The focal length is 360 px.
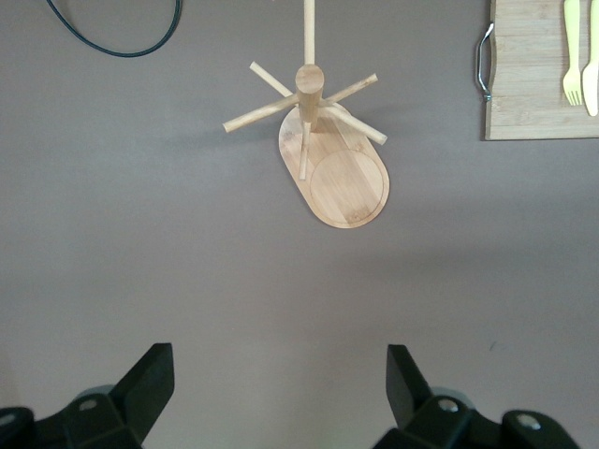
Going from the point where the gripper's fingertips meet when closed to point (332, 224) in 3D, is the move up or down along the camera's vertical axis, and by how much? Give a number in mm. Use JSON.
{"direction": "up", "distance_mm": 68}

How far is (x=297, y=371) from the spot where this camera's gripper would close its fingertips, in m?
0.524

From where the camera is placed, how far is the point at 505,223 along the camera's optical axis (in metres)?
0.609

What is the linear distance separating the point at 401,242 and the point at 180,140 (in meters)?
0.406

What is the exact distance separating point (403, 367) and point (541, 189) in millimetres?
607

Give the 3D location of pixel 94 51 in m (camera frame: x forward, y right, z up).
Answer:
(0.572, -0.332, 0.281)

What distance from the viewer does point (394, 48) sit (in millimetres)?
570

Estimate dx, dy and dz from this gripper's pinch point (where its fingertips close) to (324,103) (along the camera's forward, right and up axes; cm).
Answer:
(19.0, 3.2, 18.5)

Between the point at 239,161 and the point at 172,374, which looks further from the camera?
the point at 239,161

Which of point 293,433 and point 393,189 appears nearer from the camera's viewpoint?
point 393,189

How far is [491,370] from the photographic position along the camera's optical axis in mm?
648

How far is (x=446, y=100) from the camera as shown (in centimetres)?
58.0

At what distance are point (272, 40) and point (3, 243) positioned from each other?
570 millimetres

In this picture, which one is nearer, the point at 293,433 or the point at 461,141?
the point at 461,141

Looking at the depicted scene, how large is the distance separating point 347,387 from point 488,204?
40.4 centimetres

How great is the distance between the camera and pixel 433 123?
1.922 ft

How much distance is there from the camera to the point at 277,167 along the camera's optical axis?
59.8cm

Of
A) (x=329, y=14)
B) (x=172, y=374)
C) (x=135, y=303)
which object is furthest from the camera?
(x=135, y=303)

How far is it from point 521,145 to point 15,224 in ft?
2.819

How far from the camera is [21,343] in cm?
64.4

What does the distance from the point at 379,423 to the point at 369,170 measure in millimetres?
461

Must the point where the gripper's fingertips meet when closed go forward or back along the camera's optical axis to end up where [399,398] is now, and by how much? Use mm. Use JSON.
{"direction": "back", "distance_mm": 35}

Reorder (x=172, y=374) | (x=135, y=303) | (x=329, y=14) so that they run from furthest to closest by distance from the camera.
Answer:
(x=135, y=303) → (x=329, y=14) → (x=172, y=374)

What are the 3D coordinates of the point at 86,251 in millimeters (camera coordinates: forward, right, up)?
(619, -371, -39)

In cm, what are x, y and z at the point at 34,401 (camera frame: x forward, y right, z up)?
(66.2, -49.3, -31.9)

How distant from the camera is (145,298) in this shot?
631 millimetres

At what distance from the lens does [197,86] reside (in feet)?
1.901
